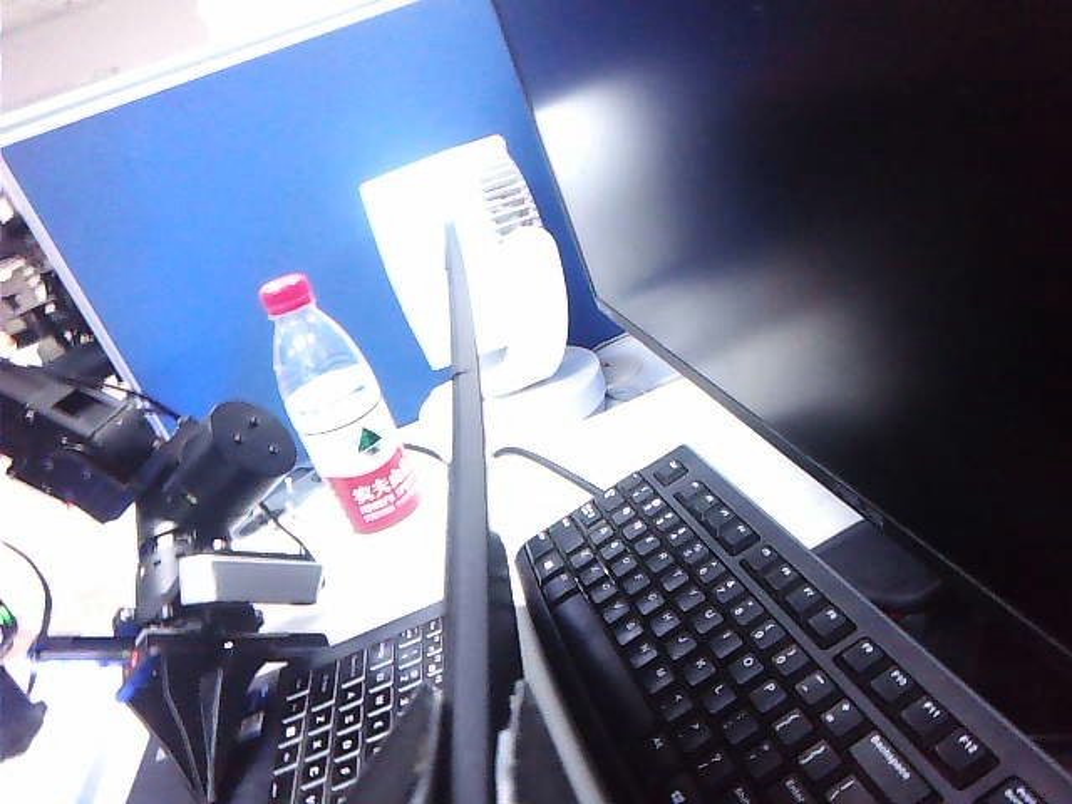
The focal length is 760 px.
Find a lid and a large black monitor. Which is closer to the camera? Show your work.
Lid: at (285, 293), depth ≈ 49.4 cm
Large black monitor: at (816, 193), depth ≈ 20.5 cm
Comparison: 20.5 < 49.4
Closer: large black monitor
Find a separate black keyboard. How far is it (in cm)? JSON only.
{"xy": [727, 674], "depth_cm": 35.1}
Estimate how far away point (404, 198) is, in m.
0.706
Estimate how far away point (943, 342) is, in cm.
17.9
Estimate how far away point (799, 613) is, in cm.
35.7
